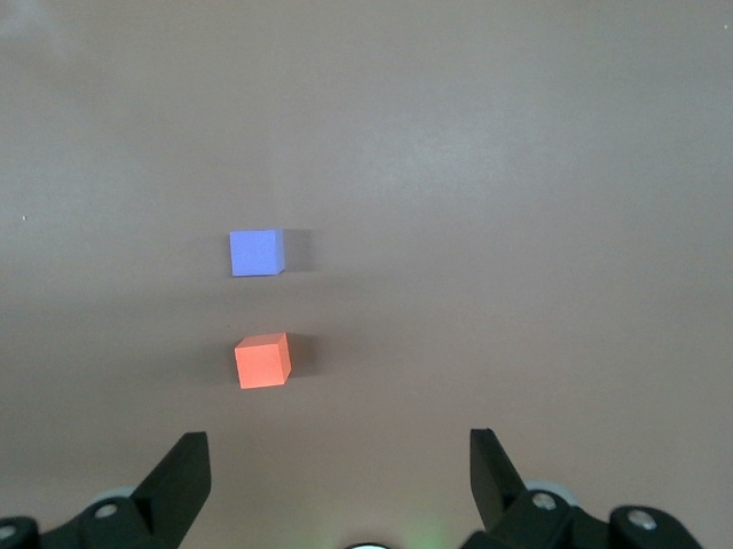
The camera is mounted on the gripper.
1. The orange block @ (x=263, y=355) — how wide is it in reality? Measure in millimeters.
Close to 74 millimeters.
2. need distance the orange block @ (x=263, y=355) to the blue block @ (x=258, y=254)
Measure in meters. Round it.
They're about 0.14 meters apart.
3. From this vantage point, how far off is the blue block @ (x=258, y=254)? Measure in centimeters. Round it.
It's roughly 59 centimeters from the lens.
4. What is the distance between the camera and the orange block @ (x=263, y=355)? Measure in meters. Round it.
Roughly 0.62 meters from the viewpoint.
